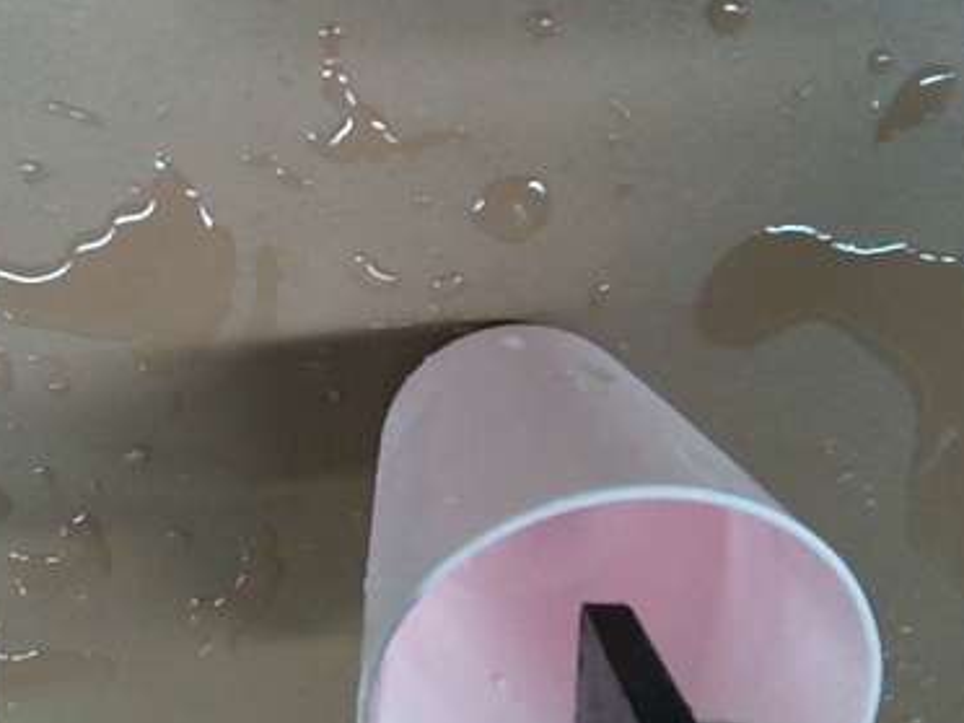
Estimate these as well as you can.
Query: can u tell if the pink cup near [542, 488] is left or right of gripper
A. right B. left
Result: A
